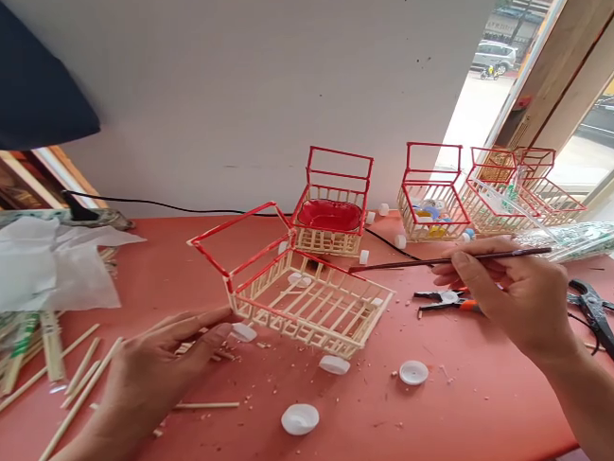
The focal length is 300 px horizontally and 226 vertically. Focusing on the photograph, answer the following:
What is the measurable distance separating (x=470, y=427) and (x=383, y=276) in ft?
0.922

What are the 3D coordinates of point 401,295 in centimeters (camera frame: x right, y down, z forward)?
(13.0, 12.1, 40.5)

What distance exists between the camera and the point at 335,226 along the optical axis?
49.2 centimetres

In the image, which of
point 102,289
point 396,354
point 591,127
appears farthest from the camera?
point 591,127

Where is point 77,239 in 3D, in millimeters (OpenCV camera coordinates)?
(-268, 23, 471)

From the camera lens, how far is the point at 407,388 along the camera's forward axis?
11.06 inches

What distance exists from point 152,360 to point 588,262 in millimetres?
682

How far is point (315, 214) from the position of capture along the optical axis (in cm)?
50.6

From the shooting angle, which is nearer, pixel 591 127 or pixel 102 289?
pixel 102 289

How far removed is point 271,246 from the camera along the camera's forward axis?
0.316m

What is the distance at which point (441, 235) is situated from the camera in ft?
1.563

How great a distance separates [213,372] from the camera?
332mm

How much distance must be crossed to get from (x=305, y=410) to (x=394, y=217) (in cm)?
44.2

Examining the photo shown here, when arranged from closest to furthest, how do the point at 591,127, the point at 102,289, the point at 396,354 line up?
the point at 396,354 < the point at 102,289 < the point at 591,127

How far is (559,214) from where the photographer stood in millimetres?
526

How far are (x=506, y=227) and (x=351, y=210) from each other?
283 mm

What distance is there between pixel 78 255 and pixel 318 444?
381mm

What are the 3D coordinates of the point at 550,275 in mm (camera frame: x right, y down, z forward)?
(163, 37, 168)

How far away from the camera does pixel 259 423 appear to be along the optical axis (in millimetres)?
275

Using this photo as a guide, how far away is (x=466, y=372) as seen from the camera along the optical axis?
28.6 cm

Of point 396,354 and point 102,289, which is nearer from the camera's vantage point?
point 396,354

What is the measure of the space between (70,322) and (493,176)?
79.5cm
